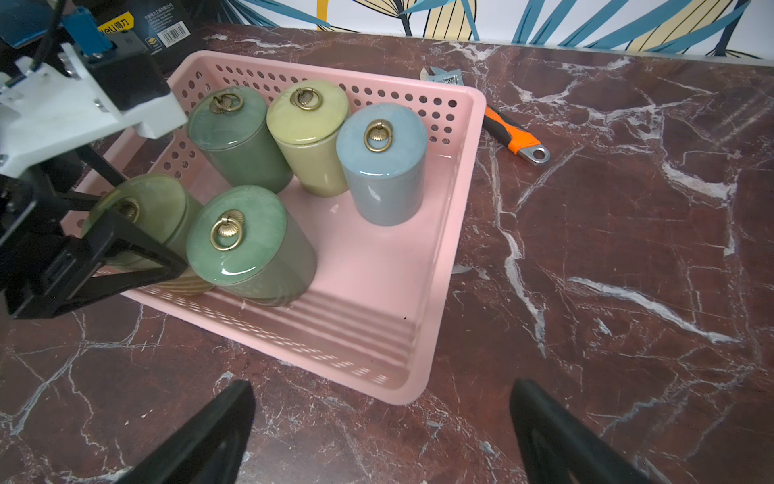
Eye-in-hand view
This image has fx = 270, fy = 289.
Say whether the green canister near (236, 241) is less than 6.4 cm from the pincer tips. Return JSON.
=> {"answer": false}
Shift the hand to face the olive-green tea canister near (159, 201): how much over and up or down? Report lengths in cm. Return JSON. Positive means left and down.
=> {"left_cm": 17.8, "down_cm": -1.6}
Is the pink basket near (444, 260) left or right of the gripper, and by how much? Report lengths in cm. Return JSON. Positive means left.
=> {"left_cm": -4.3}
Estimate the camera's range to the olive-green tea canister near (159, 201). Report lengths in cm. Return JSON.
=> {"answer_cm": 21.7}
How much more must the gripper move forward for its fingers to be level with the pink basket? Report lengths in cm. Return JSON.
=> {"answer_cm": 10.2}
